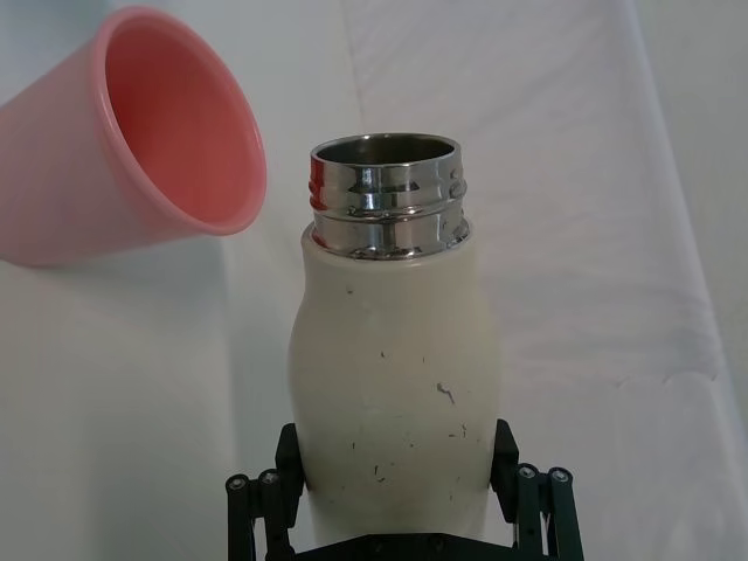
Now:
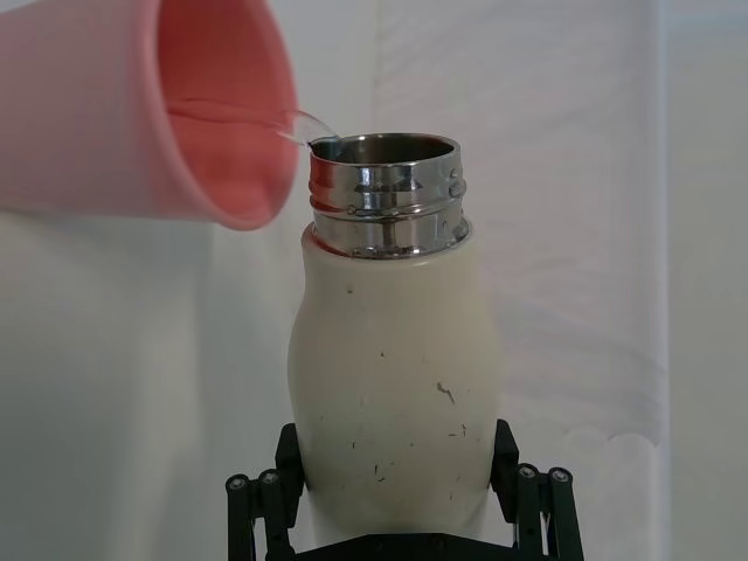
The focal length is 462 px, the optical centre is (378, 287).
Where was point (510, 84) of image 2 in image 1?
[486, 59]
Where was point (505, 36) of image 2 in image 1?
[472, 15]
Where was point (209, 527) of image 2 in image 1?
hidden
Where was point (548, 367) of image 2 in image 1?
[584, 323]
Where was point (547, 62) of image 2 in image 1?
[518, 28]
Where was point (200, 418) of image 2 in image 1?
[245, 422]
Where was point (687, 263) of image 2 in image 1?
[709, 191]
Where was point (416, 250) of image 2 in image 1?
moved
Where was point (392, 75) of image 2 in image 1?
[373, 79]
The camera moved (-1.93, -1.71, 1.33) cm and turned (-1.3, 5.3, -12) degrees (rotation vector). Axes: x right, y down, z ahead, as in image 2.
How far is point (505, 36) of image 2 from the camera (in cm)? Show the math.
In image 1: (472, 15)
Lens distortion: small
With the camera's turn undone = (472, 15) rotated by (1.3, -5.3, 12) degrees = (484, 27)
Disparity in x = 484 - 505 = -21 px
Pixels from centre = 484 - 378 = 106 px
Depth = (focal length * move right - pixels from centre * move ahead) / disparity = (462 * (-1.93) - 106 * 1.33) / (-21) = (-891.66 - 140.98) / (-21) = -1032.64 / (-21) = 49.2 cm
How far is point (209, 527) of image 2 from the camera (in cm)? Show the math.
In image 1: hidden, so can't triangulate
Estimated depth ~ 23.7 cm
